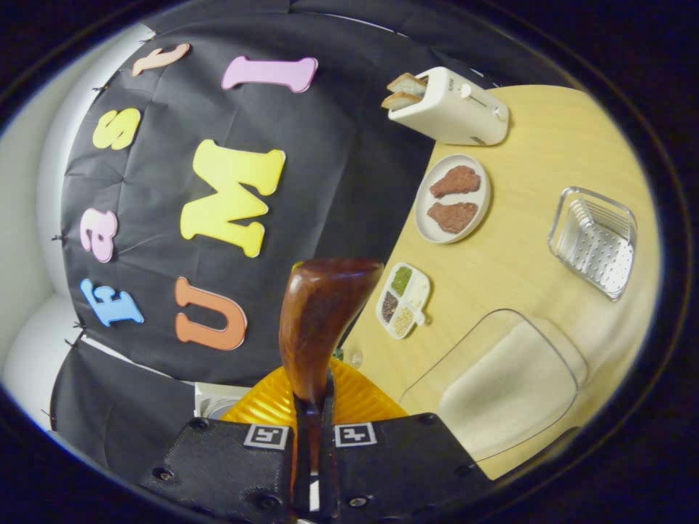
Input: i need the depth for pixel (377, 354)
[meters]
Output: That's 0.577 meters.
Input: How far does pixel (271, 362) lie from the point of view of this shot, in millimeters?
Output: 775 millimeters from the camera.
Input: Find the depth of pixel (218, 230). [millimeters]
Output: It's roughly 643 millimeters from the lens.
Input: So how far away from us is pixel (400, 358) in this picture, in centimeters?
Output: It's roughly 48.5 centimeters from the lens.
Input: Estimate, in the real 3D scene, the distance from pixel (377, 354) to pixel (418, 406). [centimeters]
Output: About 22.8 centimeters.
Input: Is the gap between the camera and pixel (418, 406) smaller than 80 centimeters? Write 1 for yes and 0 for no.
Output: 1
